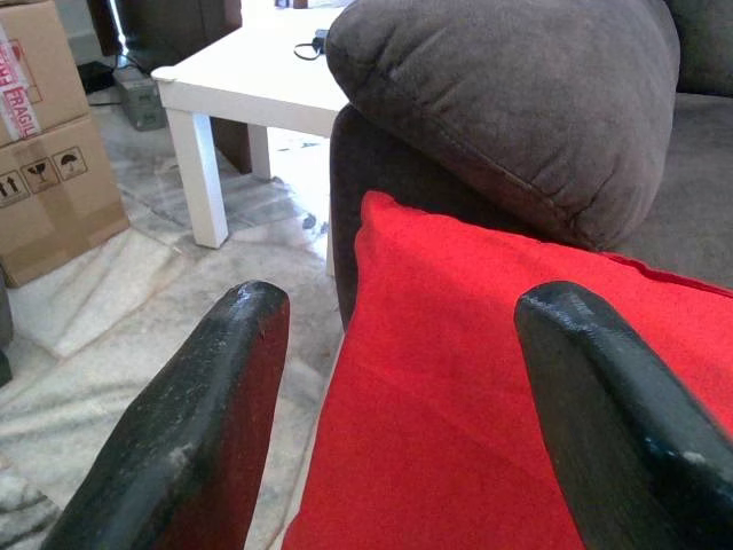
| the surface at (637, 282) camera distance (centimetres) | 24.8 |
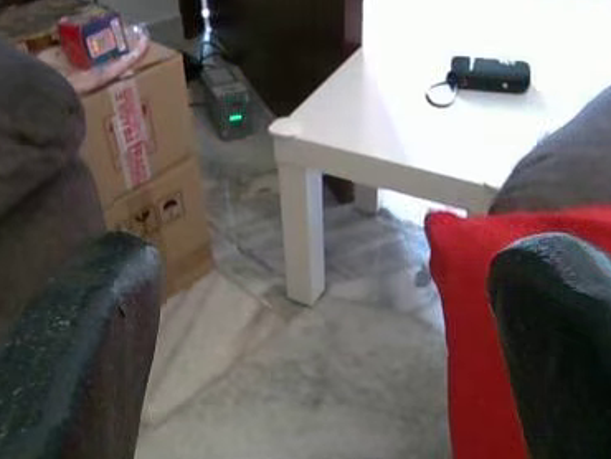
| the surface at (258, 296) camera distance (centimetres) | 116.3 |
